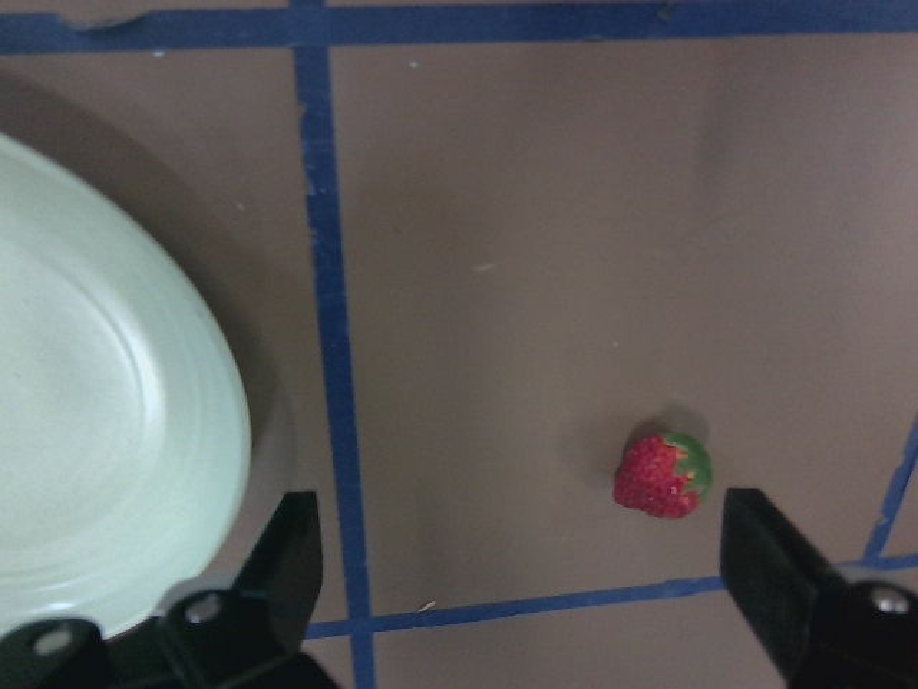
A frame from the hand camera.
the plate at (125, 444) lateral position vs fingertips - 128 millimeters left
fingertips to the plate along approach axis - 61 millimeters
